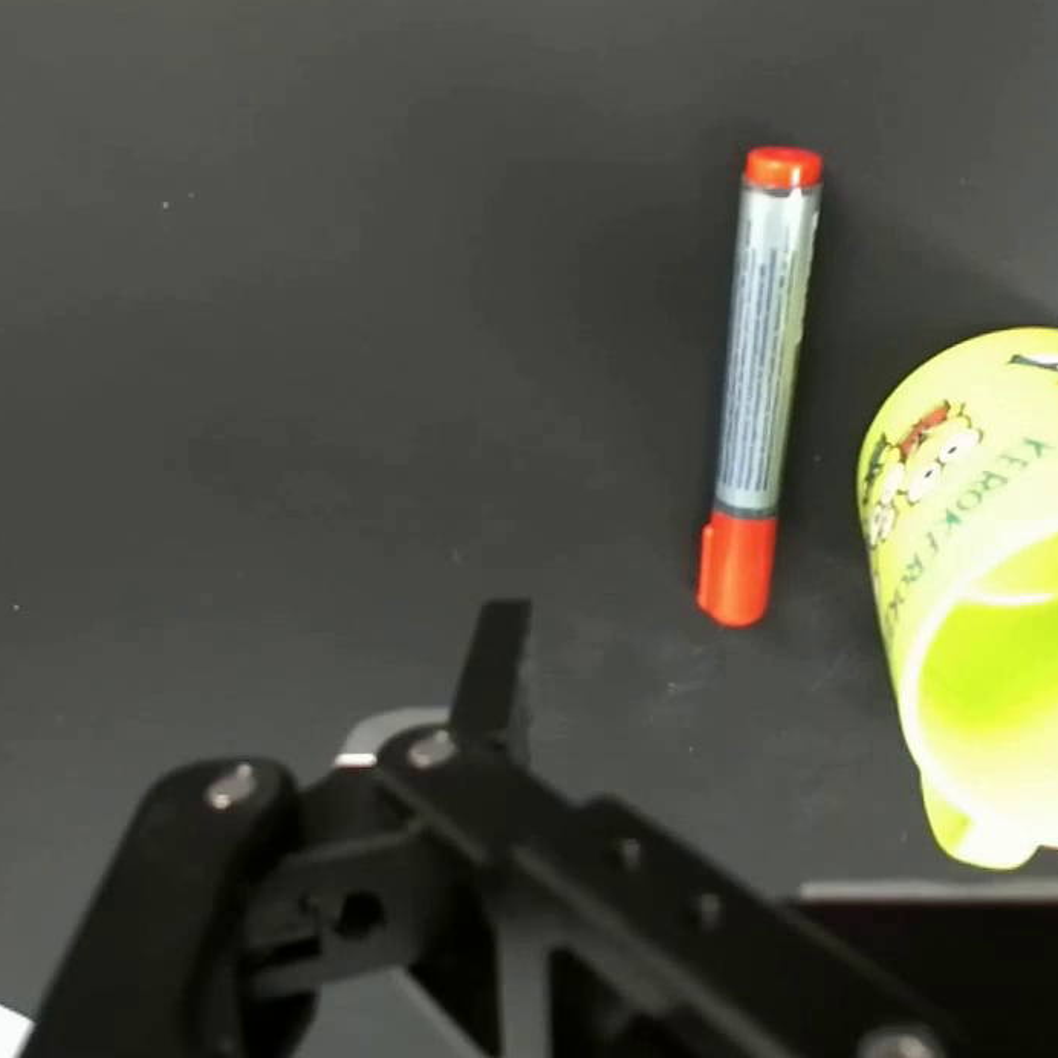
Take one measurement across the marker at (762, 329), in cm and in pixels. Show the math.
Physical size ~ 12.9 cm
Edges: (726, 625), (785, 148)
Size in the image = sqrt((785 - 726)**2 + (625 - 148)**2) = 481 px
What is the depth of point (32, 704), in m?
0.37
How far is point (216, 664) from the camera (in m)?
0.36
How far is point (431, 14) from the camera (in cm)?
26.1
